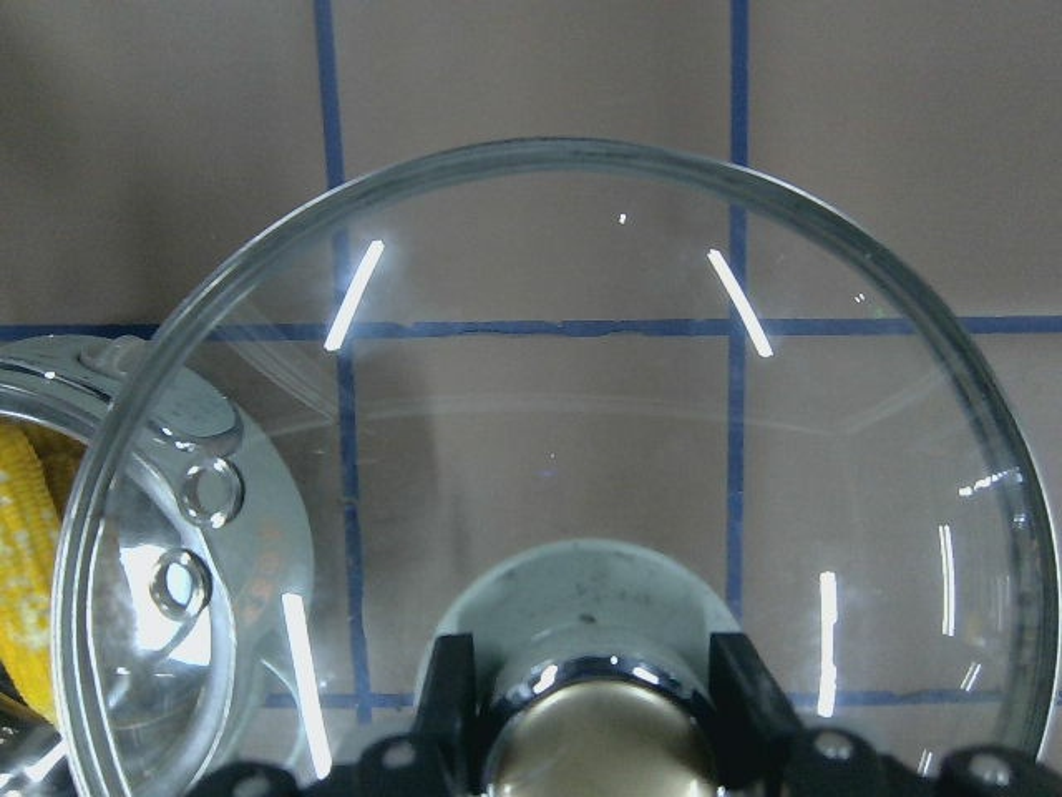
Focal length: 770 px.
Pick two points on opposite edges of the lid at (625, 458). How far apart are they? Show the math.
Physical size ≈ 23.4 cm
Opposite edges: (83, 475), (1024, 446)
Apparent size = √((1024 - 83)² + (475 - 446)²) = 941 px
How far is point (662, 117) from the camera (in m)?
0.443
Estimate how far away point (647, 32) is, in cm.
43.6
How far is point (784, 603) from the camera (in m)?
0.484
